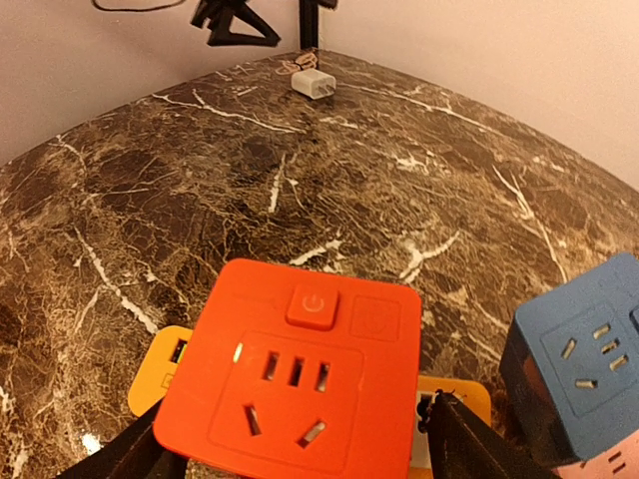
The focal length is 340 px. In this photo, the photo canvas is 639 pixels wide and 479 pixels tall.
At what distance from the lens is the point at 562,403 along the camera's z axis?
0.07 meters

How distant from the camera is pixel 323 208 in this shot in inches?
10.33

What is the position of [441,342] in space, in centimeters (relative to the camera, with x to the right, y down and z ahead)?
(7.5, 5.8, 18.0)

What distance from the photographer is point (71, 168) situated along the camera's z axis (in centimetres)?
32.0

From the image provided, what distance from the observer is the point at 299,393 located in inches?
2.90

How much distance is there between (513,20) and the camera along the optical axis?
1.162 ft

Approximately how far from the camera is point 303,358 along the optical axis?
0.08 meters

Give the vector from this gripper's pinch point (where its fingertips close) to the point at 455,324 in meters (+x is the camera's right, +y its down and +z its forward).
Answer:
(0.087, -0.002, 0.095)

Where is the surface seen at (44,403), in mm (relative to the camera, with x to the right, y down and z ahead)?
(-156, 96, 143)

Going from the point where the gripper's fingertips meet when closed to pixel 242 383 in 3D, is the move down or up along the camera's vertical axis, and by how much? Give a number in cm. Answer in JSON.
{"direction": "up", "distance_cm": 1.8}

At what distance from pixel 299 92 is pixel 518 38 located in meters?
0.33

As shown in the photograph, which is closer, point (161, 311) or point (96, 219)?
point (161, 311)

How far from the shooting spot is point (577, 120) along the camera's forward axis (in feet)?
1.16

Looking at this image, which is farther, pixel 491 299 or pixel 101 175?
pixel 101 175

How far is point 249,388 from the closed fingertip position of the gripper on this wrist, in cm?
3.0

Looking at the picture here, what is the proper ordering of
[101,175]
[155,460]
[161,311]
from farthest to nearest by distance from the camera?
[101,175]
[161,311]
[155,460]

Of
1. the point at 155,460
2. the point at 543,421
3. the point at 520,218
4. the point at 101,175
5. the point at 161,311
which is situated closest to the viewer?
the point at 155,460

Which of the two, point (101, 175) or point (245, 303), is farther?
point (101, 175)

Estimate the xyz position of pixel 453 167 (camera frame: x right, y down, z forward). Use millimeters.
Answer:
(139, -71, 307)

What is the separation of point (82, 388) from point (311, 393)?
16.2 centimetres

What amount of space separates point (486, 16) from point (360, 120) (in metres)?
0.28

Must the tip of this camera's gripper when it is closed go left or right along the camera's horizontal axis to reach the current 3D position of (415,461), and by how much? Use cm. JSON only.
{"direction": "right", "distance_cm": 4.1}

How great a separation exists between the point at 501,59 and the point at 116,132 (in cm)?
54.5

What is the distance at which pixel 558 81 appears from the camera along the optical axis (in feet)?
1.15

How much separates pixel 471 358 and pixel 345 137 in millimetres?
250

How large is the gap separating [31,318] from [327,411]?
9.13 inches

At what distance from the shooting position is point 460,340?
0.18 m
